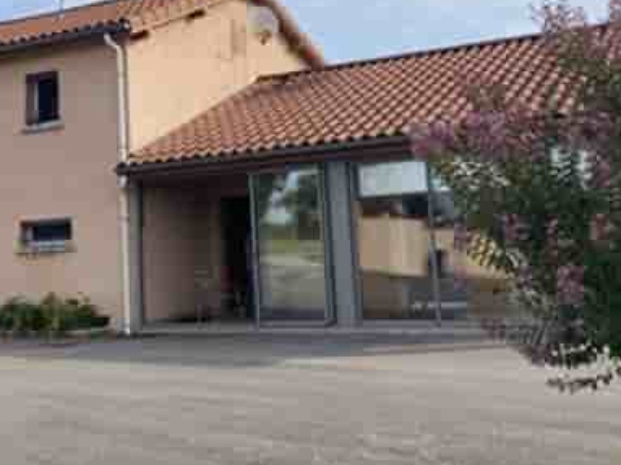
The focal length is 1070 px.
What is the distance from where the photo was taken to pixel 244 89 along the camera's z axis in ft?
70.2

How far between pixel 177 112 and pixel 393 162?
516 centimetres

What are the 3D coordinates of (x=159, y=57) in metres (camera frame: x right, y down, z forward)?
(-2.73, -3.17, 19.19)

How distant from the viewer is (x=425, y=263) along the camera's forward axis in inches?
626

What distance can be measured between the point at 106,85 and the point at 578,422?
39.0 ft

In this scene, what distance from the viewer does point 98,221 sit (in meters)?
18.4

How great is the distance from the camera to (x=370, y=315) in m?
16.5

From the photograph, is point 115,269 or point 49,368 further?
point 115,269

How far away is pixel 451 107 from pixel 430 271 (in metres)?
2.58

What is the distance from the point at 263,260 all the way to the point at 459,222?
40.3 feet

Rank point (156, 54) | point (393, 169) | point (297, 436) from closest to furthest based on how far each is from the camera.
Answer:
1. point (297, 436)
2. point (393, 169)
3. point (156, 54)

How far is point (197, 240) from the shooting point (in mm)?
19870

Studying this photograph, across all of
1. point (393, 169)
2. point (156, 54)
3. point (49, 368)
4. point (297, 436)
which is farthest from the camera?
point (156, 54)

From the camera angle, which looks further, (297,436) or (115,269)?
(115,269)

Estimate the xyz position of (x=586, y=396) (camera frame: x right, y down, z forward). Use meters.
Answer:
(2.46, 1.46, 9.85)

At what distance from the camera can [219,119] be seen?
19.5 m

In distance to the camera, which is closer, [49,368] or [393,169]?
[49,368]

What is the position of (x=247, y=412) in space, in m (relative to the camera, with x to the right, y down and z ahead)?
(-0.55, 1.56, 9.43)

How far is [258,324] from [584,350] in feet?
41.1

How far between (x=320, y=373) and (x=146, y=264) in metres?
7.26

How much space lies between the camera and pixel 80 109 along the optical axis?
18.6 metres

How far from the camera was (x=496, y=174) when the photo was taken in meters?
5.02

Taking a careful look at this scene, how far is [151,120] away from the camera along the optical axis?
743 inches
